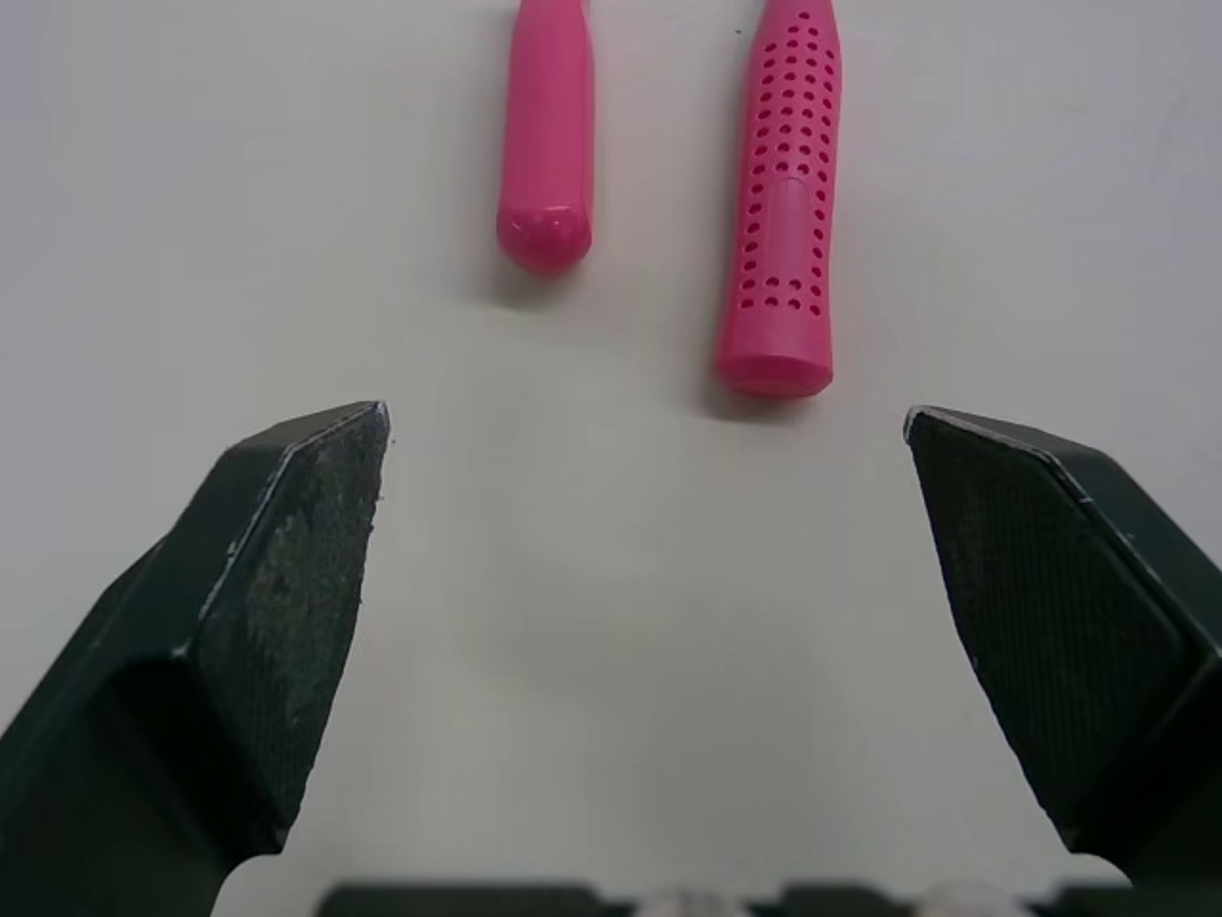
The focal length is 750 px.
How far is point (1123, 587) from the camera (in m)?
0.060
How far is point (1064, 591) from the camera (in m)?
0.067
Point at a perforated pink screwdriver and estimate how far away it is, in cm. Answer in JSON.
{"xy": [774, 344], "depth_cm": 14.6}
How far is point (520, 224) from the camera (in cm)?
15.9
